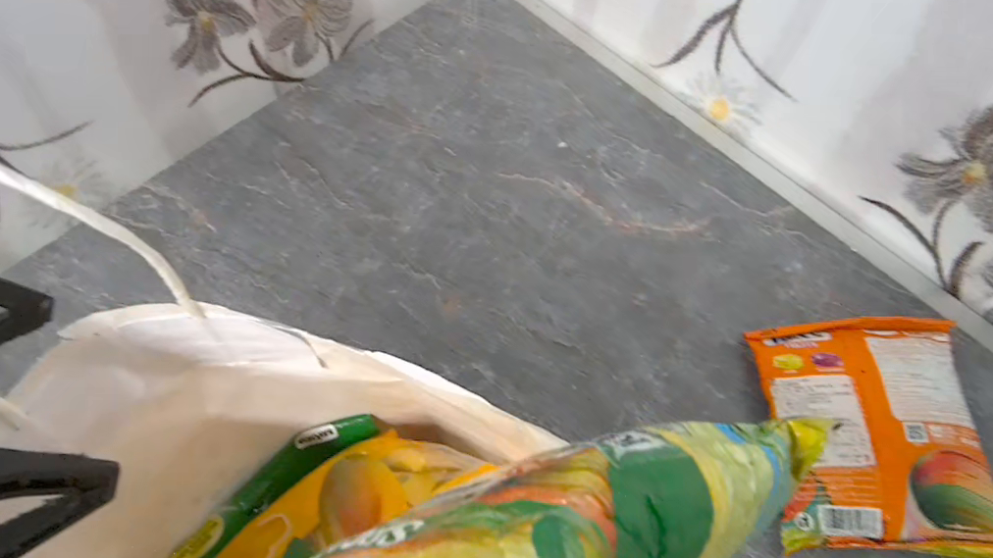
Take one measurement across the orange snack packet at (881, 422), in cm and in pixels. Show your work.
Actual size ≈ 14.4 cm
Endpoints: (863, 318), (903, 548)
Size in the image = √((903 - 863)² + (548 - 318)²) = 233 px
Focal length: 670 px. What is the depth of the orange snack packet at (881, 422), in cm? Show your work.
Depth = focal length × actual size / size in the image = 670 × 14.4 / 233 = 41.4 cm
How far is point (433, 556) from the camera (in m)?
0.103
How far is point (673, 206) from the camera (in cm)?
55.6
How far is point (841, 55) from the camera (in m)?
0.497
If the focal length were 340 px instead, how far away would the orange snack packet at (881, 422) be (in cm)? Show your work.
Depth = focal length × actual size / size in the image = 340 × 14.4 / 233 = 21.0 cm
